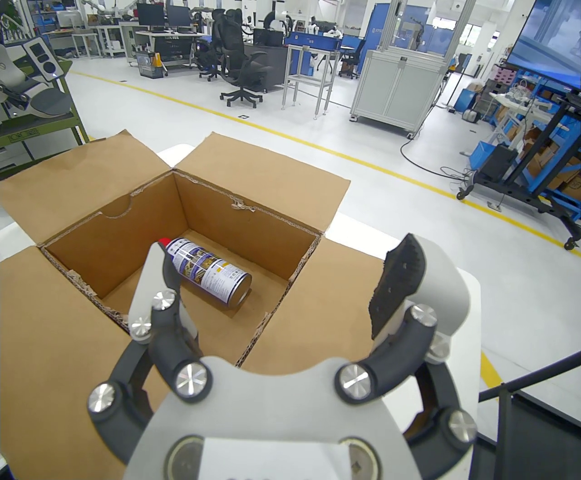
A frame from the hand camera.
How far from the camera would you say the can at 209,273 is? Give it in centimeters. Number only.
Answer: 36.3
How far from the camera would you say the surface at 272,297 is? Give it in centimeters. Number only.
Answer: 41.0
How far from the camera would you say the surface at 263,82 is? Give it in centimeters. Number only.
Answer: 342.9
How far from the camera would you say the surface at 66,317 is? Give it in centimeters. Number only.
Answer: 20.7
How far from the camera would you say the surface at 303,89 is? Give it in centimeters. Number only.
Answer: 414.3
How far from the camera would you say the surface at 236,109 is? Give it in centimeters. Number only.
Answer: 312.3
